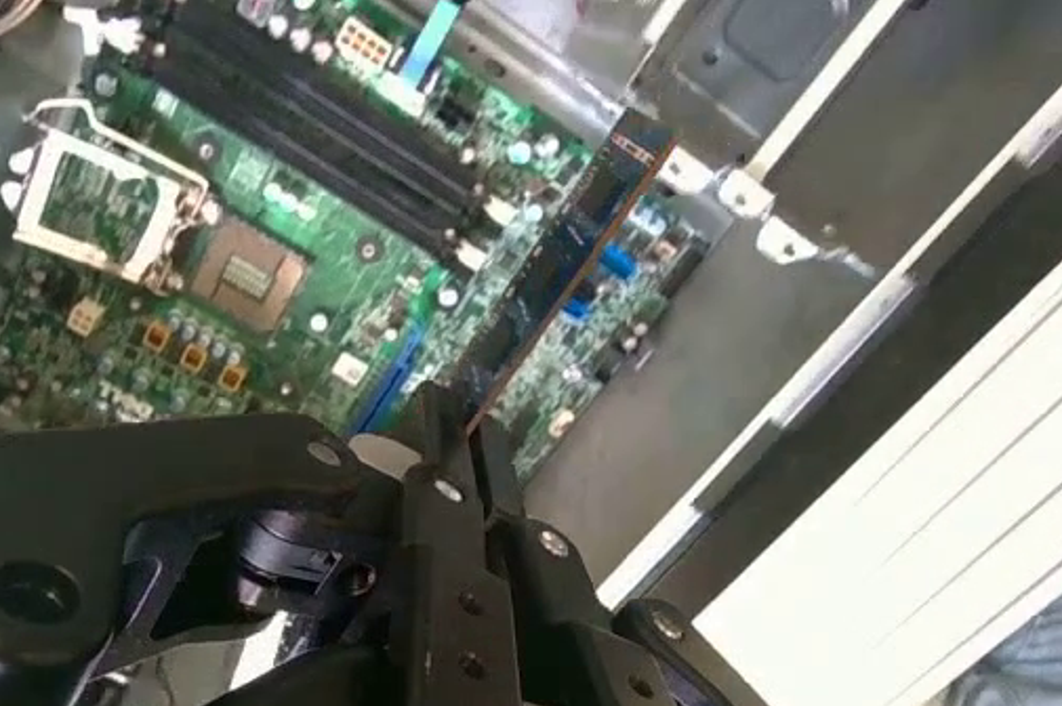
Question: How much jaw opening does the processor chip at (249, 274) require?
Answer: 4.0 centimetres

